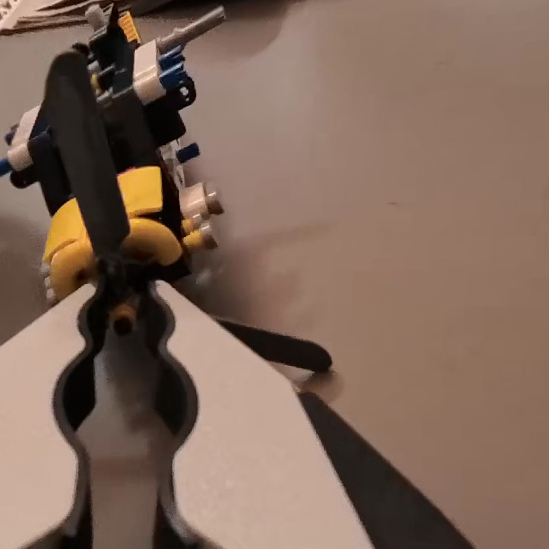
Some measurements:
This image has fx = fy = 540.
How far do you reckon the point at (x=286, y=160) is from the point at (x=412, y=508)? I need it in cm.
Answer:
17.6 centimetres
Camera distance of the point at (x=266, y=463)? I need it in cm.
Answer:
8.0 centimetres
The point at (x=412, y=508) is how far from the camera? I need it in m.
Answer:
0.078 metres
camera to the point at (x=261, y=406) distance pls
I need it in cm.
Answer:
9.1 centimetres
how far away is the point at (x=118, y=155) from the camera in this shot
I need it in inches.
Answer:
6.6 inches
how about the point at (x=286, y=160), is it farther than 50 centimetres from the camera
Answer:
No
